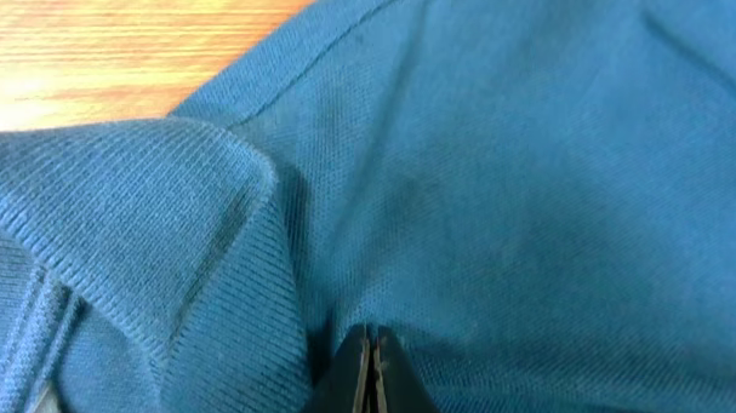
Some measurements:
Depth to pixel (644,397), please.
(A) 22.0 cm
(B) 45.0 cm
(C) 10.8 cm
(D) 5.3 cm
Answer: (C) 10.8 cm
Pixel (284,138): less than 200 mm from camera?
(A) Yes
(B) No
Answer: (A) Yes
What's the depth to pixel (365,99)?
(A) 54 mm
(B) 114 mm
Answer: (B) 114 mm
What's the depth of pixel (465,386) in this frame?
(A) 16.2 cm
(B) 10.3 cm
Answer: (B) 10.3 cm
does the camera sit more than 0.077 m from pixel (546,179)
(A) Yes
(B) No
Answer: (A) Yes
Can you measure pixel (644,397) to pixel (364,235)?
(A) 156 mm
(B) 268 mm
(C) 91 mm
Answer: (C) 91 mm
